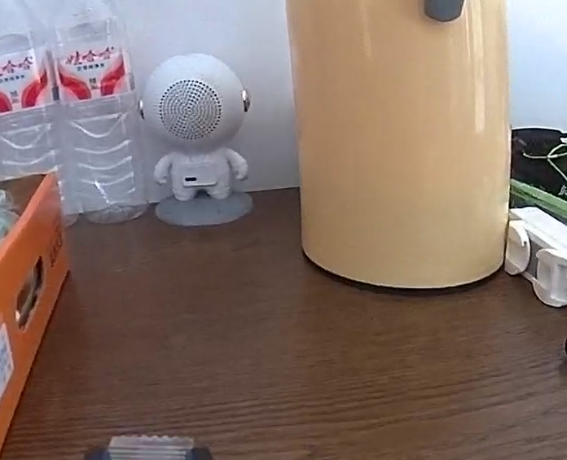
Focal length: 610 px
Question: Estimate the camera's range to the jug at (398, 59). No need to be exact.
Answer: 32 centimetres

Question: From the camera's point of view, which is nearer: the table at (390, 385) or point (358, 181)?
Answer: the table at (390, 385)

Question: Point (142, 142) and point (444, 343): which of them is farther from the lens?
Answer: point (142, 142)

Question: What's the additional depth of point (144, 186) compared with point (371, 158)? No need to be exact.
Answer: 16 centimetres

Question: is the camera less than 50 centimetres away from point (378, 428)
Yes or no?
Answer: yes

